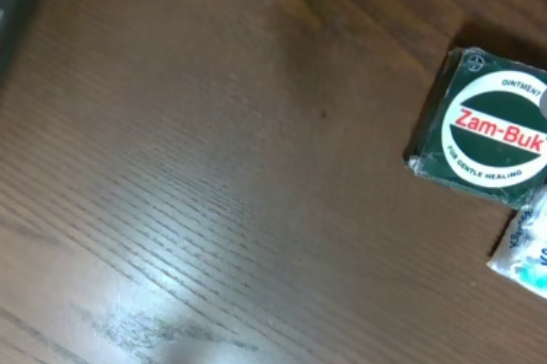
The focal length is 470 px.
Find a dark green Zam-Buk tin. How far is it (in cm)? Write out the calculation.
Pixel: (504, 108)
Edges: (476, 193), (520, 62)
Apparent size = √((520 - 476)² + (193 - 62)²) = 138 px
Real size ≈ 6.4 cm
Depth = focal length × real size / apparent size = 470 × 6.4 / 138 = 21.8 cm
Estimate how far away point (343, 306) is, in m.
0.29
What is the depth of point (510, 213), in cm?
26.1
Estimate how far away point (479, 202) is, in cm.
26.2
